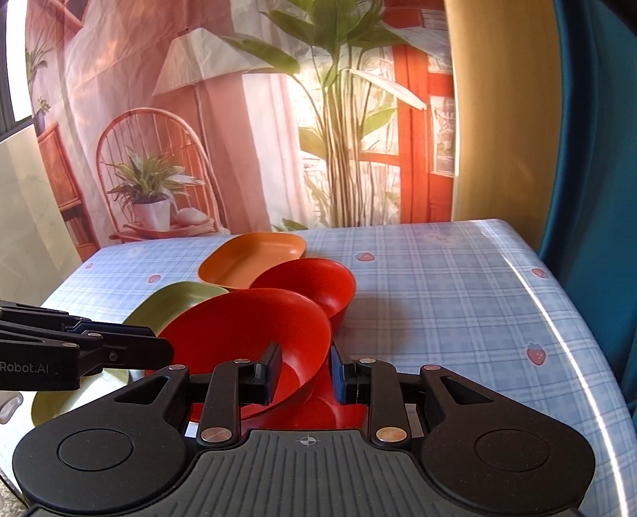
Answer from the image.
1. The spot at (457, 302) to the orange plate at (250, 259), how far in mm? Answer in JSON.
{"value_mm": 317}
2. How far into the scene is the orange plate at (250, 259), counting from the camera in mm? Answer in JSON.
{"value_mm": 476}
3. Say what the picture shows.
The picture shows a black gripper in front of red, orange and green dishes on a cloth-covered table, with a printed room scene behind.
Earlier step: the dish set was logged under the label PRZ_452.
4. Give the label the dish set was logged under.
PRZ_452
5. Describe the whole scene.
A black gripper reaches over a table covered with a plaid cloth, where several colourful dishes are grouped together. Behind the table is a printed backdrop showing a chair, a lamp and leafy plants.
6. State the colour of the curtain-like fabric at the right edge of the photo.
The fabric at the right edge is blue.
